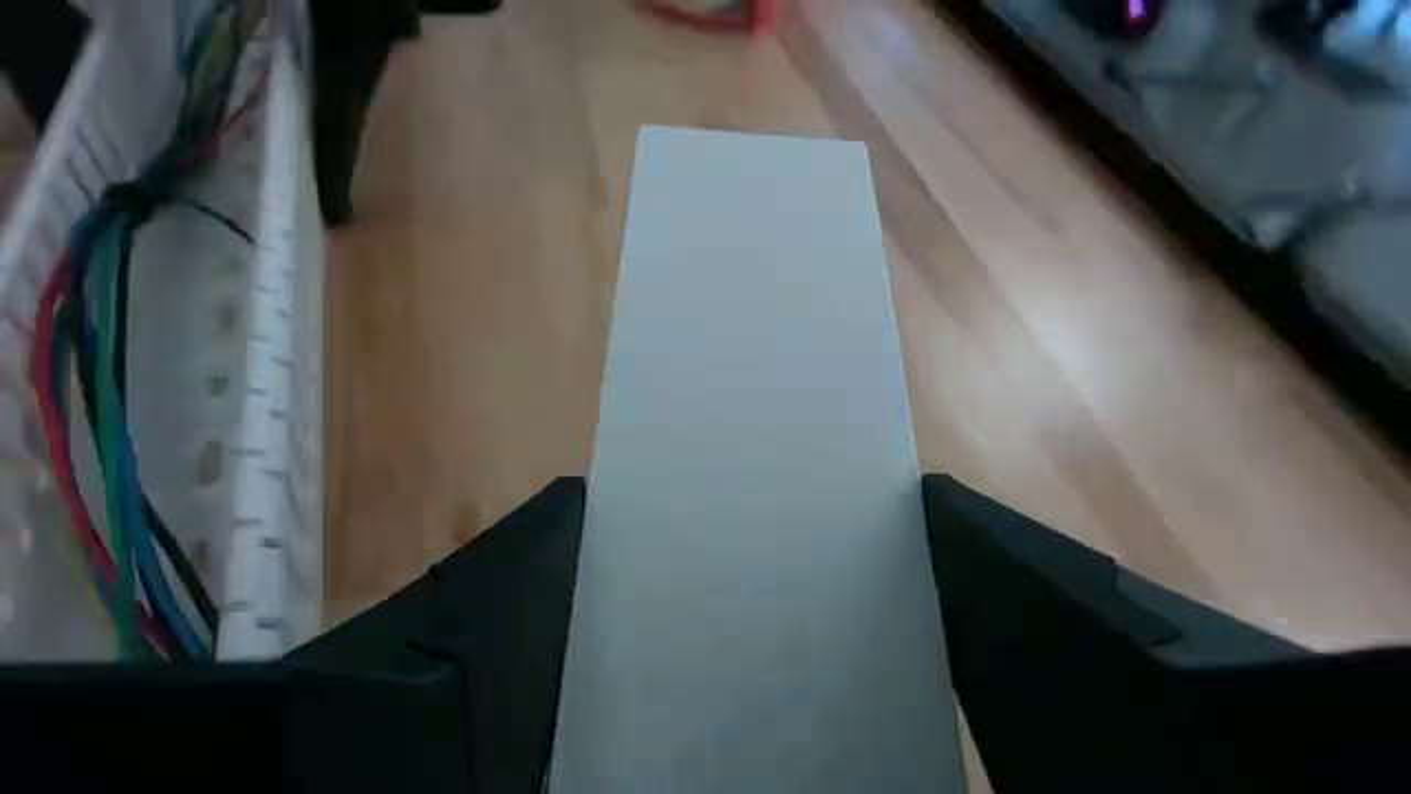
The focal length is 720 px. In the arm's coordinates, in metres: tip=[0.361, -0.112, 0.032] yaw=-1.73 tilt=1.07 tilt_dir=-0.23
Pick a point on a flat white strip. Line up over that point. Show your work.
Flat white strip: pixel (750, 331)
Going straight down, the gripper lands at: (775, 519)
Error right in the image ≈ -0.007 m
Error up in the image ≈ 0.019 m
Image right, in the arm's axes = (cos(yaw), sin(yaw)) = (cos(-1.73), sin(-1.73)) = (-0.159, -0.987)
Image up, in the arm's axes = (-sin(yaw), cos(yaw)) = (0.987, -0.159)
Move = error right × image right + error up × image up = -0.007 × (-0.159, -0.987) + 0.019 × (0.987, -0.159) = (0.020, 0.004) m
Target = tip + move = (0.361, -0.112) + (0.020, 0.004) = (0.381, -0.108) m
Distance to move = √(0.020² + 0.004²) = 0.02040 m
Already lined up (within 0.02 m)? 0.02040 ≥ 0.02, so no
